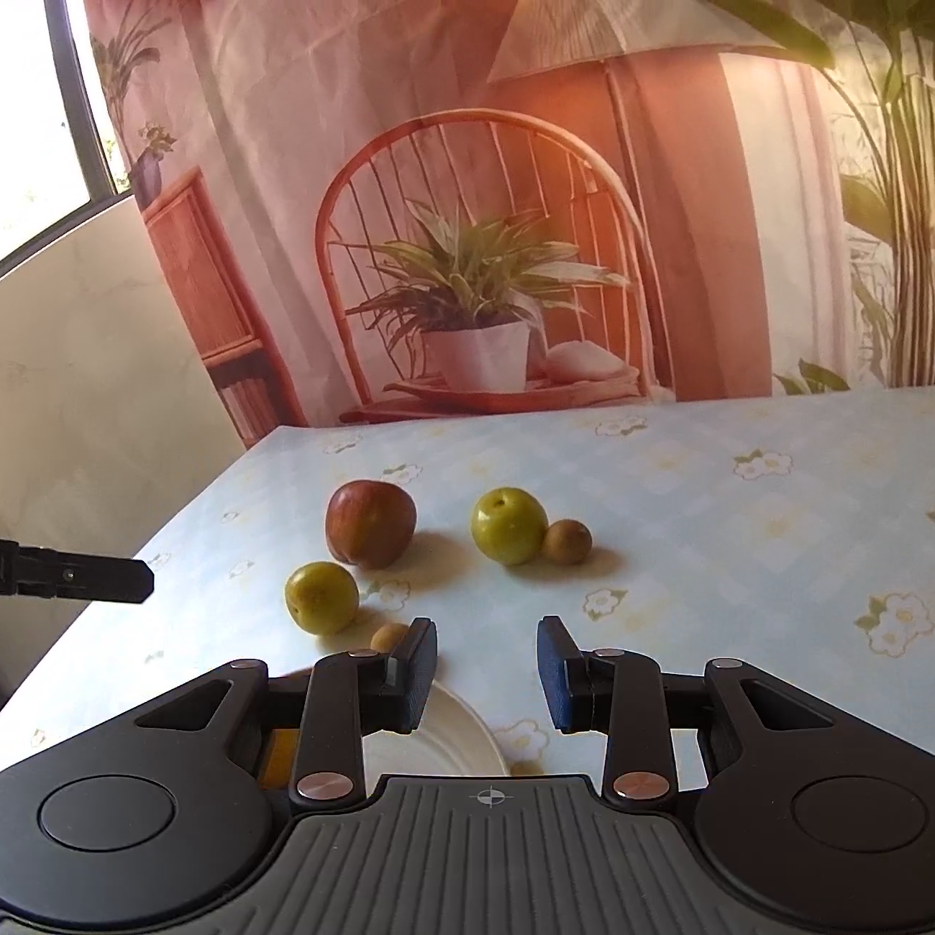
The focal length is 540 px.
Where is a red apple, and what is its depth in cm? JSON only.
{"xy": [371, 517], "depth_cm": 34.7}
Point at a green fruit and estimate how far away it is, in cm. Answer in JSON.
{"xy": [507, 521], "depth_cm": 31.8}
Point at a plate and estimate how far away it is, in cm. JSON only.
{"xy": [451, 741], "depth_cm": 22.7}
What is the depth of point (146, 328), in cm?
88.7
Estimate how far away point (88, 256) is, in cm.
76.6
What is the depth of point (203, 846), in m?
0.040
